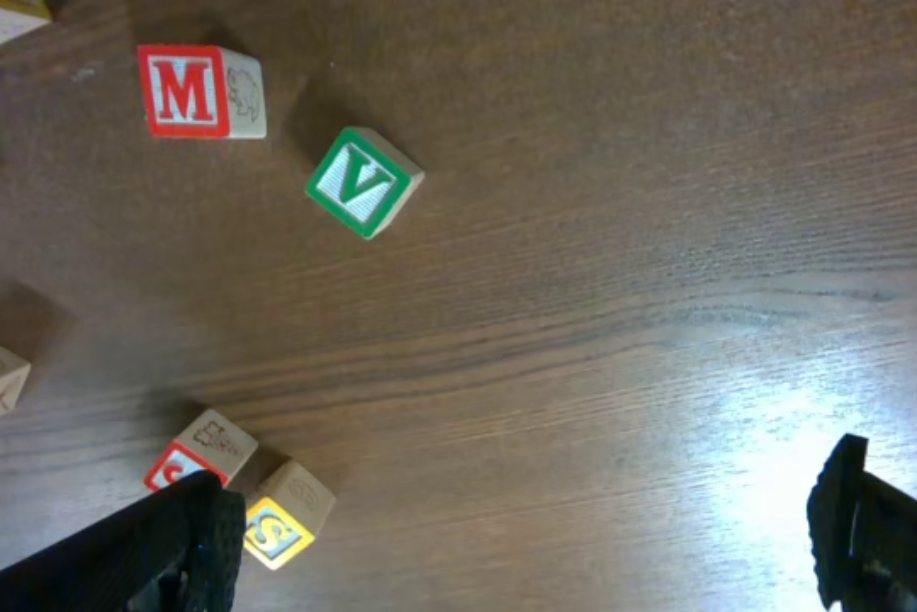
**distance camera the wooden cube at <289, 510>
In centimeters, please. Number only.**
24.8

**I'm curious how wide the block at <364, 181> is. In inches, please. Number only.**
1.3

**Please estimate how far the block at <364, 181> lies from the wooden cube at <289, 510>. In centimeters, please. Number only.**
15.3

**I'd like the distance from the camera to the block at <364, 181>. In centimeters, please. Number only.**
20.2

